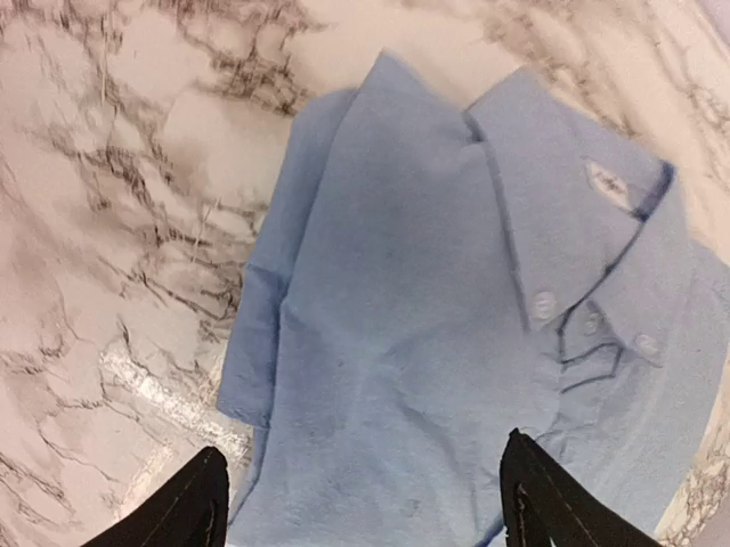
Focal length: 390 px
Q: how much to move the arm left or right and up or down so it lines up with the light blue shirt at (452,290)
A) left: 37 millimetres / up: 16 millimetres
B) right: 37 millimetres / up: 16 millimetres
A: B) right: 37 millimetres / up: 16 millimetres
Q: The light blue shirt — how far ahead of the fingertips along the approach axis?
A) 451 millimetres
B) 69 millimetres
C) 130 millimetres
D) 242 millimetres
A: B) 69 millimetres
